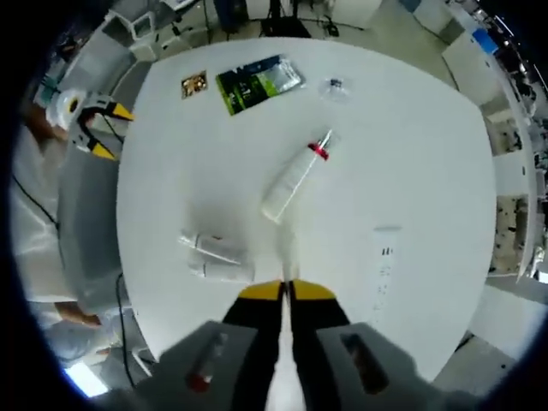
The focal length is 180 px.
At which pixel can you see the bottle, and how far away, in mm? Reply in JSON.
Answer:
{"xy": [295, 175], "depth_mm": 274}

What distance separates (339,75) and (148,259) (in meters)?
0.56

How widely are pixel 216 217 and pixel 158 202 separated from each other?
0.13 meters

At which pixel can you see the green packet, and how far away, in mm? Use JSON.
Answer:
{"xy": [257, 83], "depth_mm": 293}

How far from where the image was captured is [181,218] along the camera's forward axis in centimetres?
28.7

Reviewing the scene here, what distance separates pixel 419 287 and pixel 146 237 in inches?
24.09

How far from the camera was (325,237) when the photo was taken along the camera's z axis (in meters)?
0.29

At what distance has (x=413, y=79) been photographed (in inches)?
12.04

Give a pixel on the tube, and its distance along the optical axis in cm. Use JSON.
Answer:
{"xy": [287, 253], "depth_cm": 28.9}

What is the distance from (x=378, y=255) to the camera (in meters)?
0.29

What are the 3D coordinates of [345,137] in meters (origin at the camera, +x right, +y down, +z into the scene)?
(0.107, -0.113, 0.296)

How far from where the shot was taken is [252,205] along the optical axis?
0.952ft

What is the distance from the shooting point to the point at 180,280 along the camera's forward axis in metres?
0.28

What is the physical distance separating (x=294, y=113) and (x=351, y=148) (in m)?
0.12

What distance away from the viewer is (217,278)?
260 mm

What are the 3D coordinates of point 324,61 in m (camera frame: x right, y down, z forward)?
(0.086, -0.307, 0.301)

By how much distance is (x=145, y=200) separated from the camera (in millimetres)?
287
